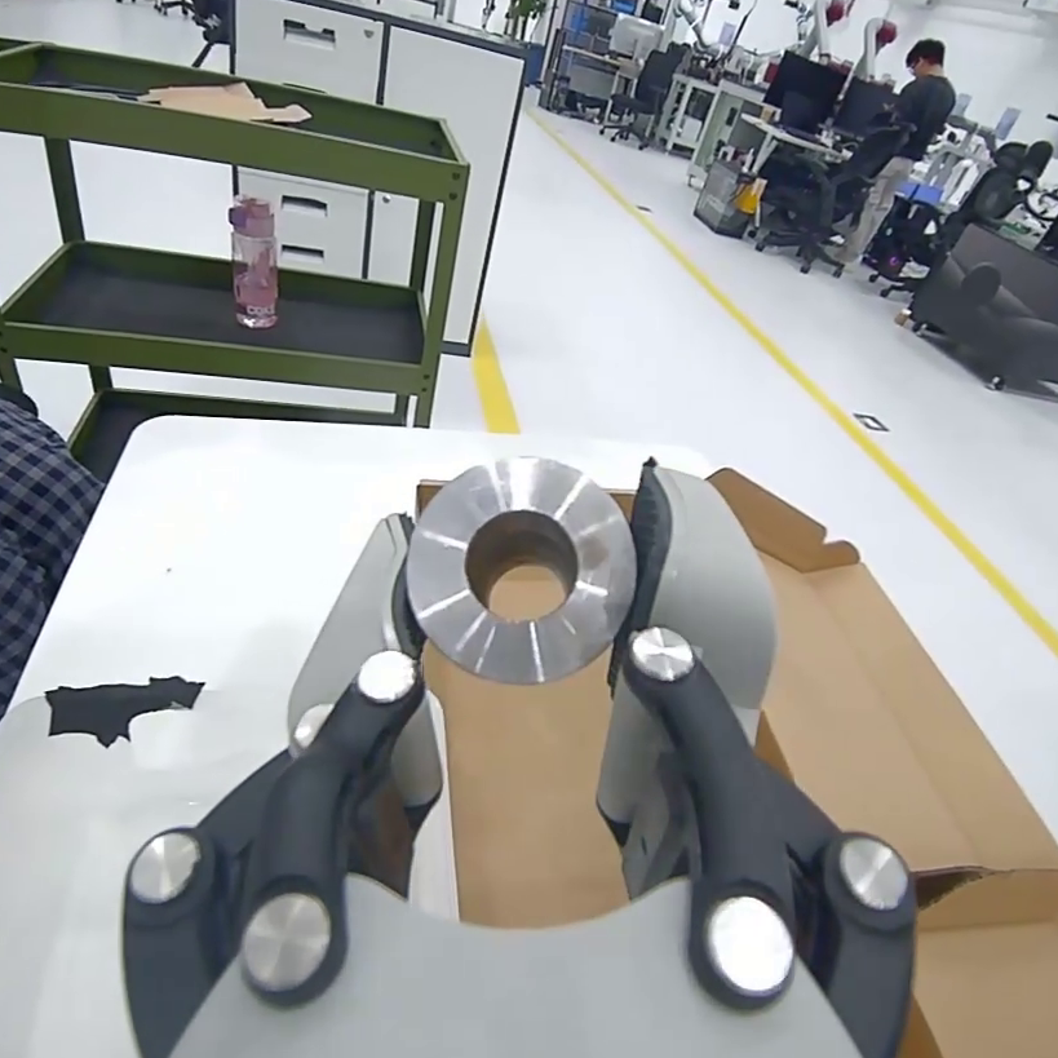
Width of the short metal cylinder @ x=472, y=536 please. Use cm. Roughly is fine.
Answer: 4
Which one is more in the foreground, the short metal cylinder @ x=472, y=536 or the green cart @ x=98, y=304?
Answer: short metal cylinder
